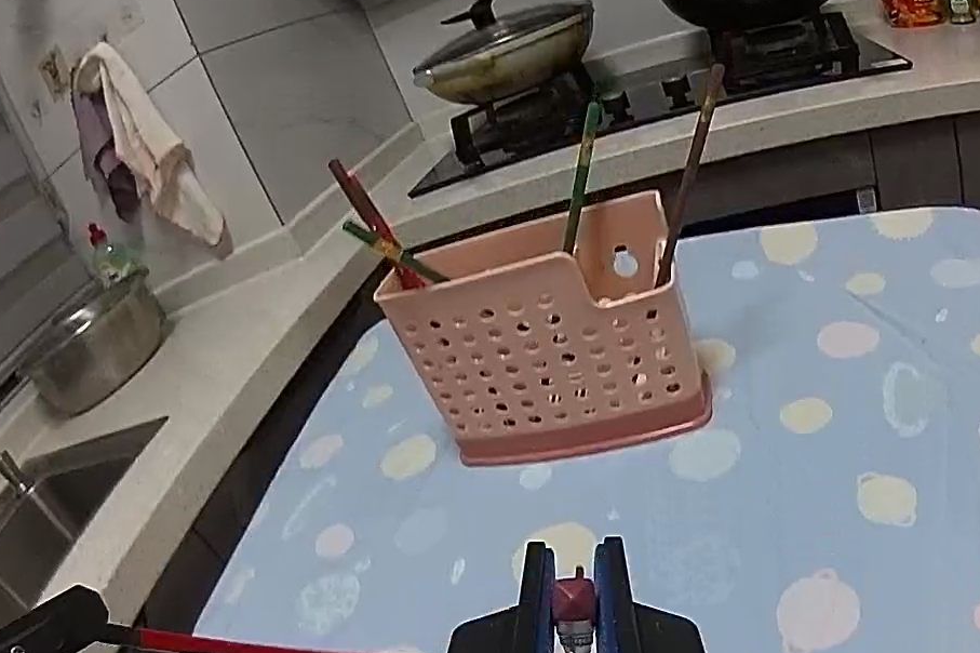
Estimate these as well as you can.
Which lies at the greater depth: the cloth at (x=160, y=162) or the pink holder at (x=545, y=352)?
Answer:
The cloth
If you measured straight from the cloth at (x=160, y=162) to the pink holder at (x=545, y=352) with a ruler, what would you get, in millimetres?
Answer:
About 785 millimetres
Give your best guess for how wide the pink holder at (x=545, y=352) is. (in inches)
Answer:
About 7.1 inches
